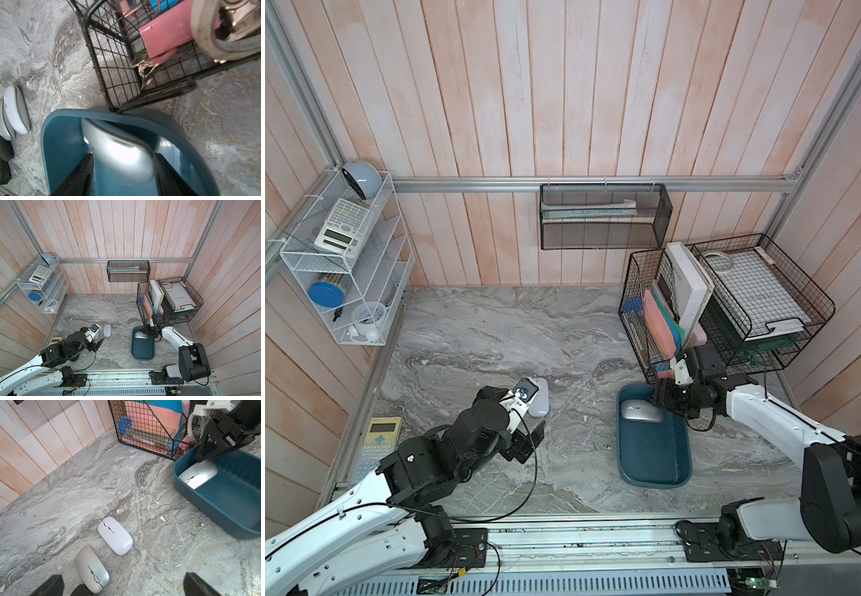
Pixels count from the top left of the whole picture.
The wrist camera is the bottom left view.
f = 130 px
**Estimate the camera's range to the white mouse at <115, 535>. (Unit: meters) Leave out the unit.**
0.32

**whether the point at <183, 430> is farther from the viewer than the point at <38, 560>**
yes

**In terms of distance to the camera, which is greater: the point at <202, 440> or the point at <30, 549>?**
point at <30, 549>

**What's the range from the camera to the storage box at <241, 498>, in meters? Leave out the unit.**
0.34

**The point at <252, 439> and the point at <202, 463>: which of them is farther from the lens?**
point at <202, 463>

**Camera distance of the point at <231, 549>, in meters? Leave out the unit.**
0.29

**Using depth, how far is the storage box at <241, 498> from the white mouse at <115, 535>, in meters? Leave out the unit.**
0.33

